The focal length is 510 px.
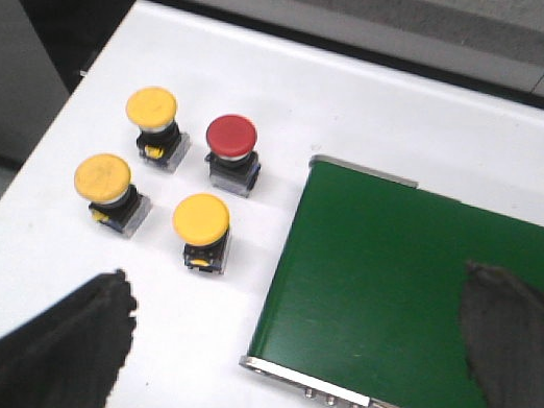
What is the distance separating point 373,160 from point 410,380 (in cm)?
20.6

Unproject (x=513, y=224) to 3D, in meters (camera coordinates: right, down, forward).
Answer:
(0.172, 0.015, 0.362)

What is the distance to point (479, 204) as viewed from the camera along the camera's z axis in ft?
1.450

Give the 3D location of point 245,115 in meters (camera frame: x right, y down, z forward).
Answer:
(-0.025, -0.083, 0.477)

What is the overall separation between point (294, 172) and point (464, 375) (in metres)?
0.213

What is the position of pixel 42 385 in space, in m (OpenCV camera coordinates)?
(-0.034, 0.027, 0.080)

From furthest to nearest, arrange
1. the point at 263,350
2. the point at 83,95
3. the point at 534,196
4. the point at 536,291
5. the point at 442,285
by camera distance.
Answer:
1. the point at 83,95
2. the point at 534,196
3. the point at 442,285
4. the point at 263,350
5. the point at 536,291

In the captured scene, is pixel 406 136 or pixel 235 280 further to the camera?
pixel 406 136

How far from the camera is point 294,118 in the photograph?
47.7 centimetres

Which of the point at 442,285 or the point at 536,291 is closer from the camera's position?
the point at 536,291

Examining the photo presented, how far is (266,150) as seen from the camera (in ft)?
1.509

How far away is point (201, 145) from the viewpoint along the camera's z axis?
460 mm

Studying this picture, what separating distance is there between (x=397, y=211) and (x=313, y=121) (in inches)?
5.82

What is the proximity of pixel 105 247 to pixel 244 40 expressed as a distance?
0.247 metres

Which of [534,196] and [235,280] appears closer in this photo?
[235,280]

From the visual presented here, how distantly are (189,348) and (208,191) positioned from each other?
0.129 meters

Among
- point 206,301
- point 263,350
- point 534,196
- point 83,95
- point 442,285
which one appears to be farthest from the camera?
point 83,95

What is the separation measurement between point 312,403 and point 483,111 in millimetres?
312

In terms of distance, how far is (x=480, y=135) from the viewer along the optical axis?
1.557 feet

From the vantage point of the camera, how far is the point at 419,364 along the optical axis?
0.319 metres

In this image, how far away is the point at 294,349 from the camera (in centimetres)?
32.1

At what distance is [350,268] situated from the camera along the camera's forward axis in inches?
13.62

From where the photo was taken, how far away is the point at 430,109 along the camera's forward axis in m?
0.487
